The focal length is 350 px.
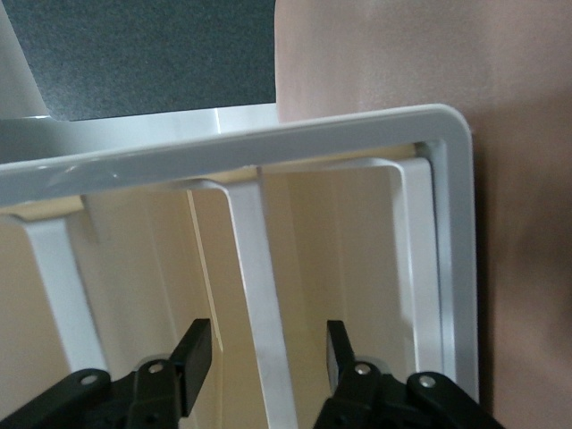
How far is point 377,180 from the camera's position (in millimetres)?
167

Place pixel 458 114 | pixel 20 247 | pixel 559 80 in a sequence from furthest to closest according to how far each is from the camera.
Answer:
pixel 20 247 > pixel 458 114 > pixel 559 80

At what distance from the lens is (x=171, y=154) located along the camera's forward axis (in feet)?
0.36

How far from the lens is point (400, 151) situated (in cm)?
13.4

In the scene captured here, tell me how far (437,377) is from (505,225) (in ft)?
0.21

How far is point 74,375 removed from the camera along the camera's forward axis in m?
0.11

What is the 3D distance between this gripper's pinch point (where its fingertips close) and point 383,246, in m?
0.08

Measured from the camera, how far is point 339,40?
27.0cm

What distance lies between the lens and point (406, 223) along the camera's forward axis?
140 millimetres

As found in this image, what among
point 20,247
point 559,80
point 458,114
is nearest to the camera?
point 559,80

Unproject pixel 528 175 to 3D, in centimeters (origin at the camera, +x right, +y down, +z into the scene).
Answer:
(8.3, -1.5, 11.8)

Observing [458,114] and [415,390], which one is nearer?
[415,390]

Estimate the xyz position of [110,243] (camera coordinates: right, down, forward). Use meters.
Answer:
(-0.076, 0.011, 0.146)

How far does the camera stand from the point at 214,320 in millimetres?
456

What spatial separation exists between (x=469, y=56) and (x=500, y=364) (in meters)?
0.13

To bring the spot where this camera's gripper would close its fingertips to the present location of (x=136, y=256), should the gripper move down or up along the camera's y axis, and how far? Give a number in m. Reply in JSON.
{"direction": "up", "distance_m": 0.042}

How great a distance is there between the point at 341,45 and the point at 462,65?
145 mm

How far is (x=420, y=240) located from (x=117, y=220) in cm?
13.3

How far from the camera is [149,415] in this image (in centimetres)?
8.9

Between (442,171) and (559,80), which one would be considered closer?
(559,80)

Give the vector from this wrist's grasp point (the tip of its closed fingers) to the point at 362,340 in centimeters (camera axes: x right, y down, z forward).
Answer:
(6.2, 2.5, 8.0)

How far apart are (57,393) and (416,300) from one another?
5.14 inches

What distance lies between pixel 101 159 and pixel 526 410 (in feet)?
0.59

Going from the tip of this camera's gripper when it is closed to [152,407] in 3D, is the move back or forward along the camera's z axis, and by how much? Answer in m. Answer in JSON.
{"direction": "back", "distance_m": 0.072}

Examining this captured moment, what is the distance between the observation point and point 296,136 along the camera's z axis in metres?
0.12

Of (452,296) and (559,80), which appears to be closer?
(559,80)

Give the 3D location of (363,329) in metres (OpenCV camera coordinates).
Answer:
(0.053, 0.078, 0.244)
